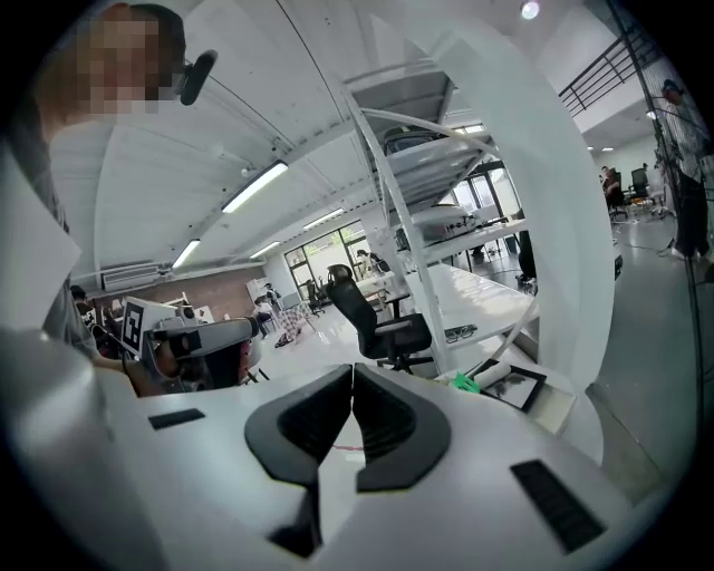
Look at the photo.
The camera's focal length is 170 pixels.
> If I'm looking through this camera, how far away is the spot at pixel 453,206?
Roughly 1.00 m.
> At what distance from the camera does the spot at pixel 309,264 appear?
Roughly 4.72 m.
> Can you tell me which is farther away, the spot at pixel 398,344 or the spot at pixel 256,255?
The spot at pixel 256,255.
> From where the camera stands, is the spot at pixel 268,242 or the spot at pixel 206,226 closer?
The spot at pixel 206,226.
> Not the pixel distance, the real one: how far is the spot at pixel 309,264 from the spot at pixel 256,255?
Roughly 1.65 m.
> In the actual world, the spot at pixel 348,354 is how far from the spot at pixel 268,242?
Roughly 3.95 m.
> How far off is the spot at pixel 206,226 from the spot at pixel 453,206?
Roughly 3.91 m.
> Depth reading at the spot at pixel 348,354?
Roughly 2.35 m.
